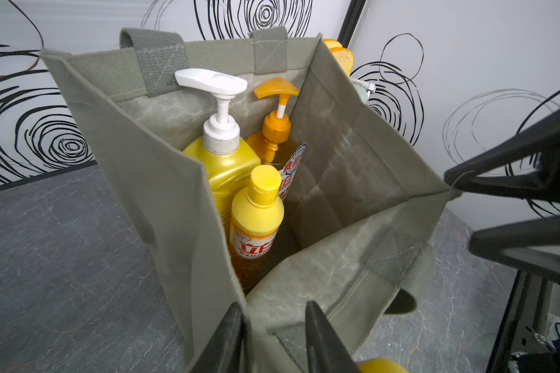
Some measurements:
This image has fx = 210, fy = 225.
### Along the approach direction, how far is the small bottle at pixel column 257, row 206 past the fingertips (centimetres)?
10.4 cm

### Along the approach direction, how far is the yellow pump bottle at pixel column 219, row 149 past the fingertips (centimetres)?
13.5 cm

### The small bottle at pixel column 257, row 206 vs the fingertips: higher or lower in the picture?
Higher

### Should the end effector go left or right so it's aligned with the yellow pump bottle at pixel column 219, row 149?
Left

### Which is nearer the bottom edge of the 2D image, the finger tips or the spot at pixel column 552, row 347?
The spot at pixel column 552, row 347

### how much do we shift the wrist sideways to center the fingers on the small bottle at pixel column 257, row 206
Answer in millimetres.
Left by 14 mm

